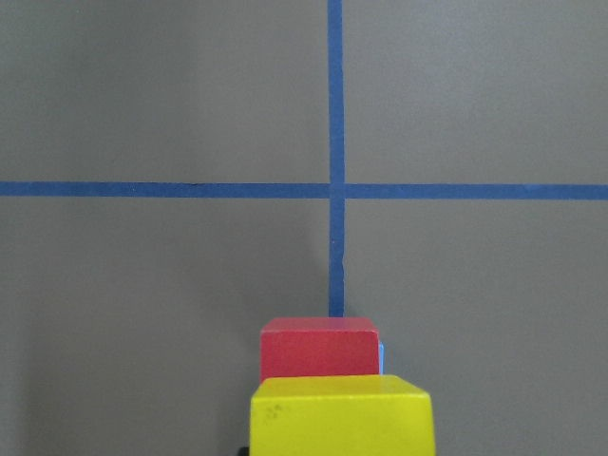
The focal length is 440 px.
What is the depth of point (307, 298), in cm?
28.6
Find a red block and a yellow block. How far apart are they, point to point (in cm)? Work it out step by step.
Red block: at (300, 347), depth ≈ 18.6 cm
Yellow block: at (349, 415), depth ≈ 13.2 cm
Difference in the image plane ≈ 1.6 cm
Depth difference = 18.6 - 13.2 = 5.4 cm
Straight-line distance = sqrt(difference in the image plane^2 + depth difference^2) = sqrt(1.6^2 + 5.4^2) = 5.6 cm
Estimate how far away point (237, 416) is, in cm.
28.1
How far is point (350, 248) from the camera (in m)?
0.29
